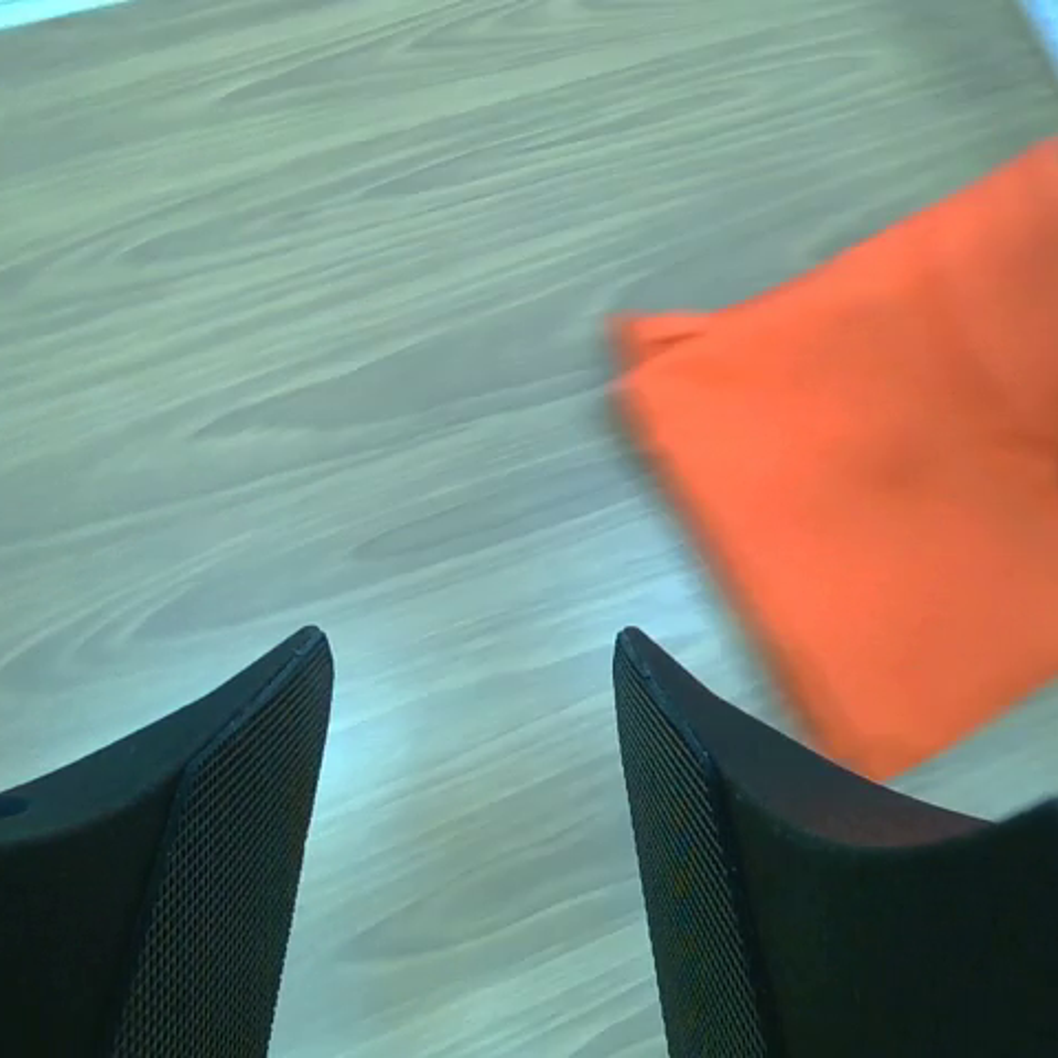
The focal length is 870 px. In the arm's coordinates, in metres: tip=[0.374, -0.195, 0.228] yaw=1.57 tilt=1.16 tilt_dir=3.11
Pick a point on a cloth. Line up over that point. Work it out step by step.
Cloth: pixel (867, 435)
Where the gripper would land: (450, 729)
Gap right in the image ≈ 0.179 m
Gap up in the image ≈ 0.124 m
Image right, in the arm's axes = (cos(yaw), sin(yaw)) = (cos(1.57), sin(1.57)) = (0.001, 1.000)
Image up, in the arm's axes = (-sin(yaw), cos(yaw)) = (-1.000, 0.001)
Move = gap right * image right + gap up * image up = 0.179 * (0.001, 1.000) + 0.124 * (-1.000, 0.001) = (-0.124, 0.179) m
Goal = tip + move = (0.374, -0.195) + (-0.124, 0.179) = (0.250, -0.016) m
Distance to move = sqrt((-0.124)^2 + 0.179^2) = 0.218 m
Lined up already (within 0.02 m)? 0.218 >= 0.02, so no
